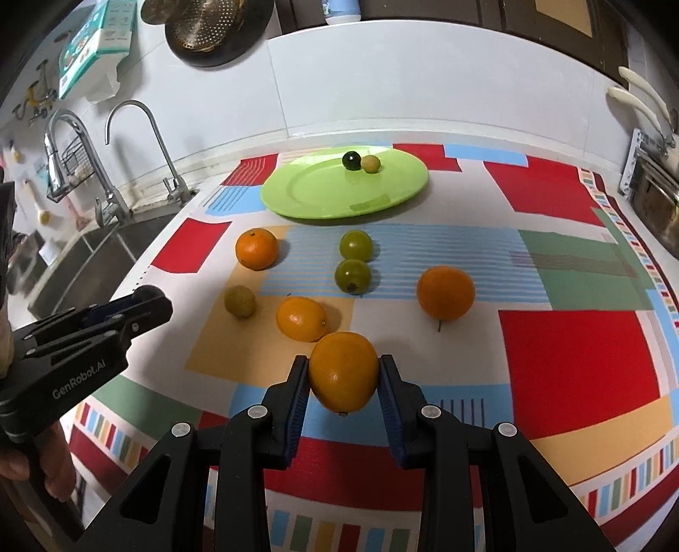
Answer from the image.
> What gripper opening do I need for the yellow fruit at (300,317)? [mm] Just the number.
35
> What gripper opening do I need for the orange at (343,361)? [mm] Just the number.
29
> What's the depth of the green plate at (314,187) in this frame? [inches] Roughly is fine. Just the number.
13
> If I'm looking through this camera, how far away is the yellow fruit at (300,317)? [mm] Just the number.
166
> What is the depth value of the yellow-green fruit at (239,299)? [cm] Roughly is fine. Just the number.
19
